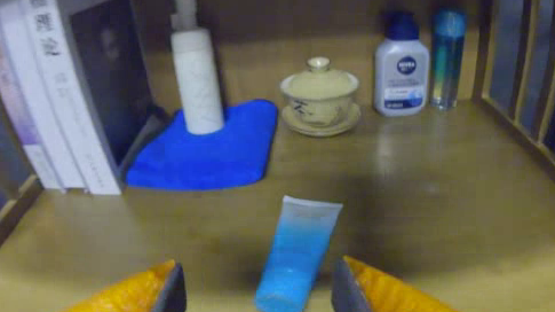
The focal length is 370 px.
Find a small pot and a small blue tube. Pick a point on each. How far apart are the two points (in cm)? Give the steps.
Small pot: pixel (319, 114), depth ≈ 36.9 cm
Small blue tube: pixel (288, 263), depth ≈ 19.6 cm
Gap across the image ≈ 10.8 cm
Depth gap = 36.9 - 19.6 = 17.3 cm
Total distance = √(gap across the image² + depth gap²) = √(10.8² + 17.3²) = 20.4 cm
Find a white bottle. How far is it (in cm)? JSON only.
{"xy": [401, 56], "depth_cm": 36.6}
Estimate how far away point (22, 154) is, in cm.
31.5
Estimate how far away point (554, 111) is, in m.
0.27
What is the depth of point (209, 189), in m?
0.32
